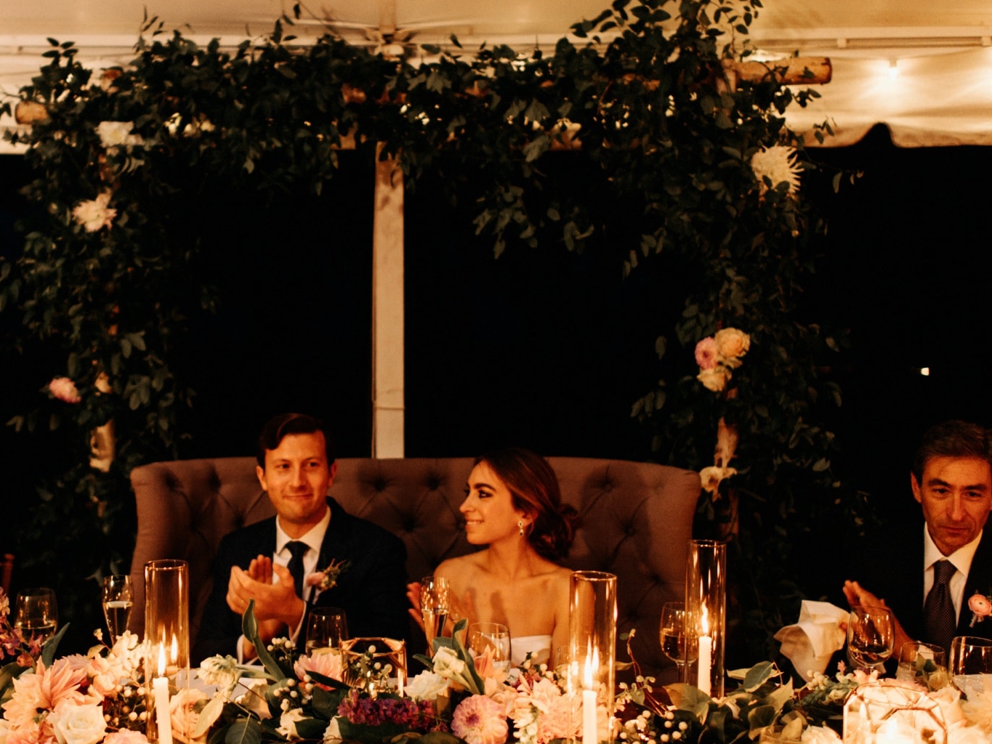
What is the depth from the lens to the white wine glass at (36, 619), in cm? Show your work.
Edges: (40, 587), (40, 644)
Actual size across the line of sight ≈ 13.3 cm
Size in pixels = 644 - 587 = 57 px
Focal length ≈ 1020 px
Distance = focal length × actual size / size in pixels = 1020 × 13.3 / 57 = 238.0 cm
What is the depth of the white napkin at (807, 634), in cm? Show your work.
Edges: (847, 611), (797, 672)
Actual size across the line of sight ≈ 16.3 cm
Size in pixels = √((847 - 797)² + (672 - 611)²) = 79 px
Distance = focal length × actual size / size in pixels = 1020 × 16.3 / 79 = 210.5 cm
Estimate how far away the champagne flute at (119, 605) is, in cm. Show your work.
Edges: (113, 574), (113, 645)
Actual size across the line of sight ≈ 17.1 cm
Size in pixels = 645 - 574 = 71 px
Distance = focal length × actual size / size in pixels = 1020 × 17.1 / 71 = 245.7 cm
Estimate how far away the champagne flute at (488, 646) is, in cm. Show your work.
Edges: (493, 622), (493, 668)
Actual size across the line of sight ≈ 8.1 cm
Size in pixels = 668 - 622 = 46 px
Distance = focal length × actual size / size in pixels = 1020 × 8.1 / 46 = 179.6 cm
